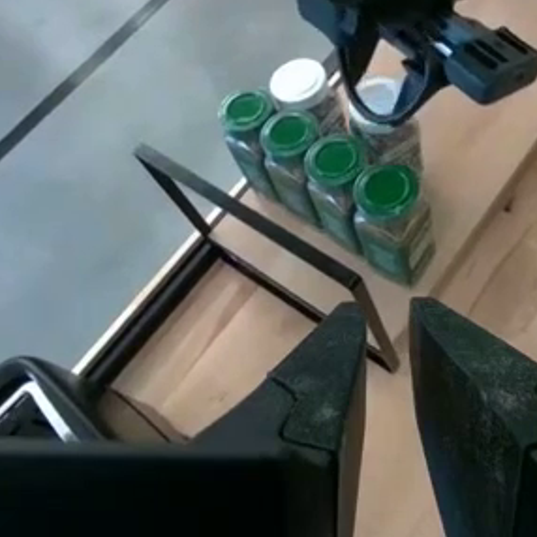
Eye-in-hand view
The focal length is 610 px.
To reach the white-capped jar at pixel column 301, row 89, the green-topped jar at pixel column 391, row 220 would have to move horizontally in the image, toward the left.
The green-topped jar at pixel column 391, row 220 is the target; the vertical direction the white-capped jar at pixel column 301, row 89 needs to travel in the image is down.
